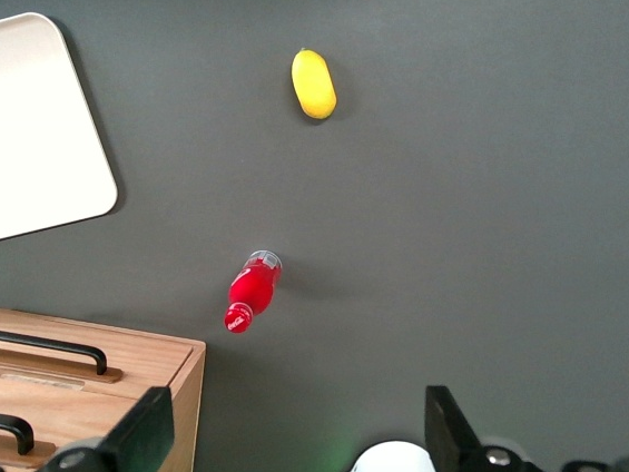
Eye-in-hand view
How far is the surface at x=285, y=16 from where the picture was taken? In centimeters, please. approximately 55.6 cm
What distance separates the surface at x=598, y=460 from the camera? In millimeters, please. approximately 685 mm
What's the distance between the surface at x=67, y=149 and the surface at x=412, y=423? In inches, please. approximately 26.1 in
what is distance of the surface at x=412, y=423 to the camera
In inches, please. approximately 26.8 in
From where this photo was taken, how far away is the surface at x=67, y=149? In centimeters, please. approximately 60.2 cm
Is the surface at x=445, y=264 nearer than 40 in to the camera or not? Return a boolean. true
